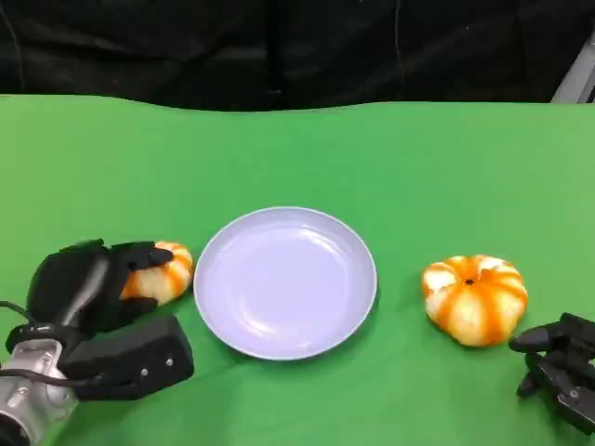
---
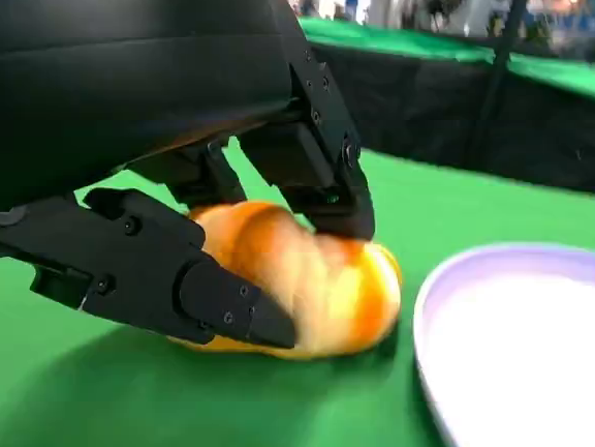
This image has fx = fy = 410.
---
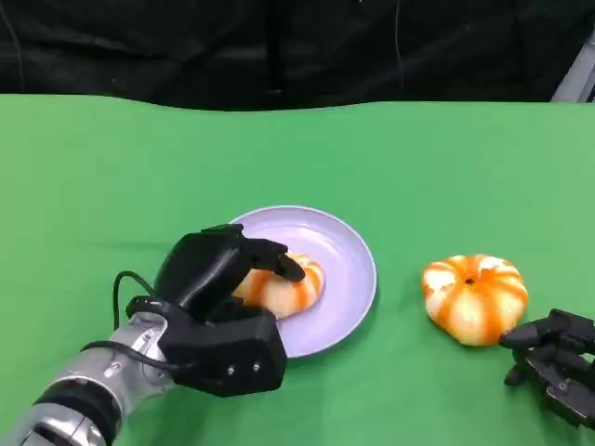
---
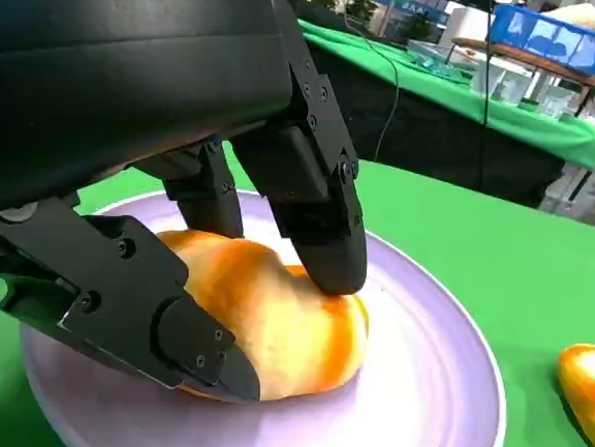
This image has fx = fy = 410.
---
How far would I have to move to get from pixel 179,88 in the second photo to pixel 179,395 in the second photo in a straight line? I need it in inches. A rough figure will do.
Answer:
4 inches.
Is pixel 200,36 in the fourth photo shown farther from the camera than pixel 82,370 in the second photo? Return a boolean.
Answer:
False
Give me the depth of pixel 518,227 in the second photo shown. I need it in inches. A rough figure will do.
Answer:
12 inches.
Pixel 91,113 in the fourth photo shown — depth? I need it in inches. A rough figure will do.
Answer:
2 inches.
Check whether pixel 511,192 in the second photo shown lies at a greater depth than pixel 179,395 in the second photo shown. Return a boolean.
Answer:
True
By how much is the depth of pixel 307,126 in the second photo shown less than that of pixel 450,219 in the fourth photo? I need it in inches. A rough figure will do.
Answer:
11 inches.
